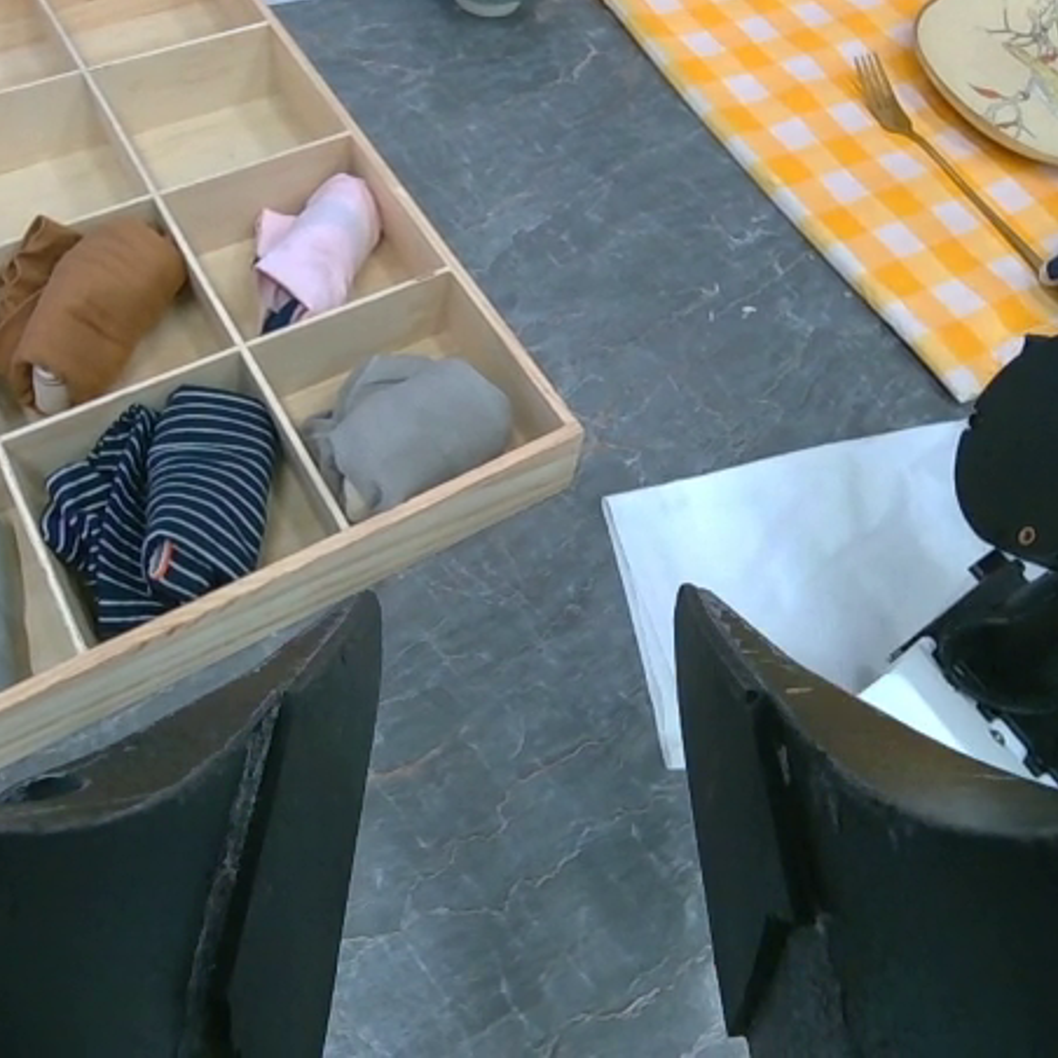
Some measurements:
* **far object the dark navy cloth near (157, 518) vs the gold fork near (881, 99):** The gold fork.
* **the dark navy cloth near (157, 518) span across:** 3.9 inches.
